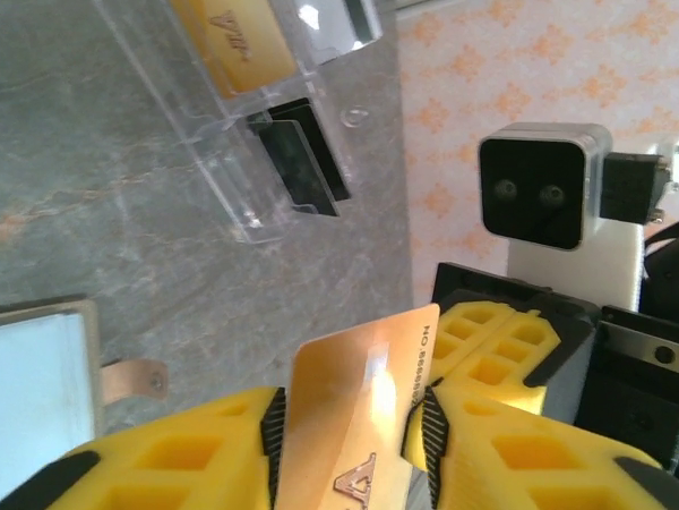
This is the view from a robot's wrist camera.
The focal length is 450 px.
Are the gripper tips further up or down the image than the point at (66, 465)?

Up.

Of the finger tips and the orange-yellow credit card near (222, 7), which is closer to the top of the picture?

The orange-yellow credit card near (222, 7).

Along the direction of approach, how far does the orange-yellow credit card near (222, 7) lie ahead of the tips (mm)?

242 mm.

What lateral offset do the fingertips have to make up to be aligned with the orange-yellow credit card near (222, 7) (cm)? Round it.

8 cm left.

